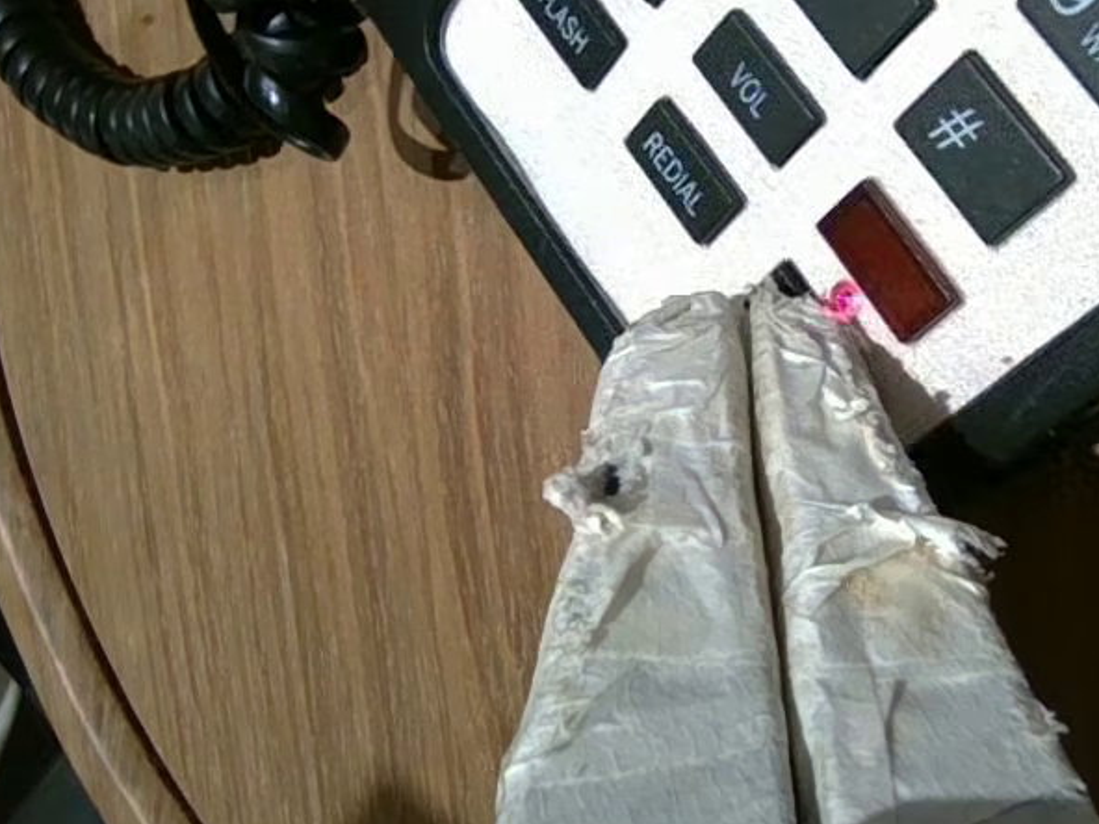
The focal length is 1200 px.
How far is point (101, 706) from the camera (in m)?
0.25
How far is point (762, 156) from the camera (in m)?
0.13
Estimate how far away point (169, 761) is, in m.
0.24
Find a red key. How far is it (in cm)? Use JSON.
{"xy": [890, 258], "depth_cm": 12.3}
